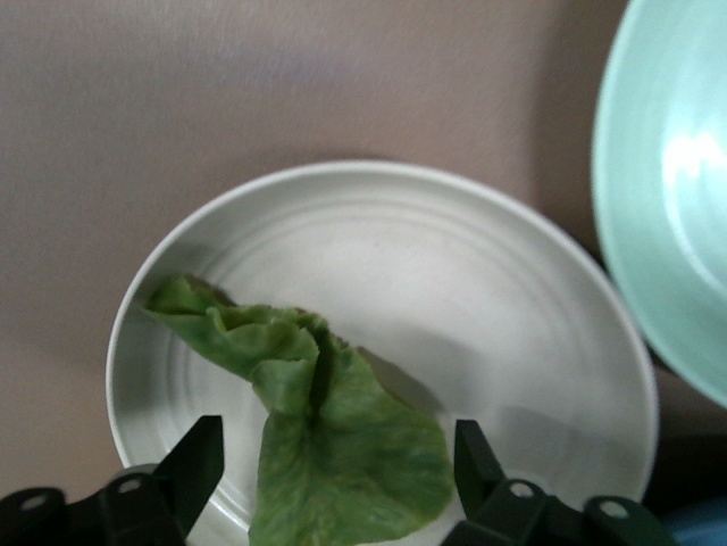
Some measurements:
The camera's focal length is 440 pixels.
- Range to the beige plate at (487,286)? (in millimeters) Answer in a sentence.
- The camera is separated from the beige plate at (487,286) by 153mm.
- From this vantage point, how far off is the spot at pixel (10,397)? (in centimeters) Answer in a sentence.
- The z-distance from the camera to the spot at pixel (10,397) is 20.7cm.
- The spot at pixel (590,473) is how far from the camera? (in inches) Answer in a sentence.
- The range from the camera to the spot at pixel (590,473) is 6.3in.
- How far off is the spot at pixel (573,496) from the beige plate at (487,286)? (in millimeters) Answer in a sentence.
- The segment joining the beige plate at (487,286) and the spot at pixel (573,496) has a length of 88mm.
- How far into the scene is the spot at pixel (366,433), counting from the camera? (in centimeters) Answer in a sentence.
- The depth of the spot at pixel (366,433) is 16.8cm.
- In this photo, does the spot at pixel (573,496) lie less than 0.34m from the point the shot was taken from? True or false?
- True
